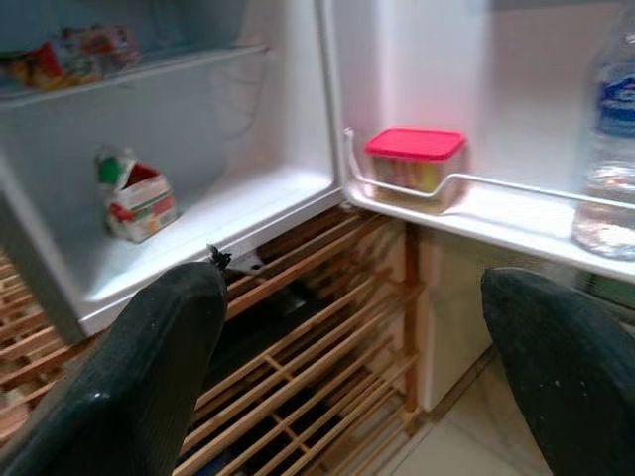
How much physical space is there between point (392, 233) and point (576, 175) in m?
0.346

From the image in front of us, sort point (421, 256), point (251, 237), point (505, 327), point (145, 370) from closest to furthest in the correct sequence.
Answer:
point (145, 370), point (505, 327), point (251, 237), point (421, 256)

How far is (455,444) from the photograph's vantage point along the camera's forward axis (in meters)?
0.850

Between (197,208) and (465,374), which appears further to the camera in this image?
(465,374)

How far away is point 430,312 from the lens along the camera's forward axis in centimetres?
73.0

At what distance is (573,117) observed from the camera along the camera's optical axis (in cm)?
30.3

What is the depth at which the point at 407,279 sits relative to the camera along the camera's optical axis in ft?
2.319

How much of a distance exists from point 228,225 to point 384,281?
1.103 ft

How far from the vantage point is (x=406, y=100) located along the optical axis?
40.1 centimetres

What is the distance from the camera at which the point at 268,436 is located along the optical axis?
0.599 meters

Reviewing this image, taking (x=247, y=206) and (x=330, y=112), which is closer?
(x=330, y=112)

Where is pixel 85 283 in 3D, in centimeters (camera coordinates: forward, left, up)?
(40.6, 24.1, -4.2)

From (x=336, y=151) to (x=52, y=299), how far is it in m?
0.308

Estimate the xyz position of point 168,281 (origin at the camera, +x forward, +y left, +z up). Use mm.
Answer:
(79, 30, -8)

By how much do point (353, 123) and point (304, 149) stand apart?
13.8 centimetres

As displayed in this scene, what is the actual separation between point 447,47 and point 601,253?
210mm

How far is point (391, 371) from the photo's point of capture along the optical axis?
31.76 inches

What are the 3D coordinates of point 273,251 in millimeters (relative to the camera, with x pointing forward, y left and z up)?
(503, 61, -12)

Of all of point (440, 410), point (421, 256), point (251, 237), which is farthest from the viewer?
point (440, 410)

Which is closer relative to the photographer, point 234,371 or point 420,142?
point 420,142

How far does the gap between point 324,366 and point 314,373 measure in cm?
2.1

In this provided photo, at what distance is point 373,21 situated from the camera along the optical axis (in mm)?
383

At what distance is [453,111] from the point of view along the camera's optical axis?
1.216 feet
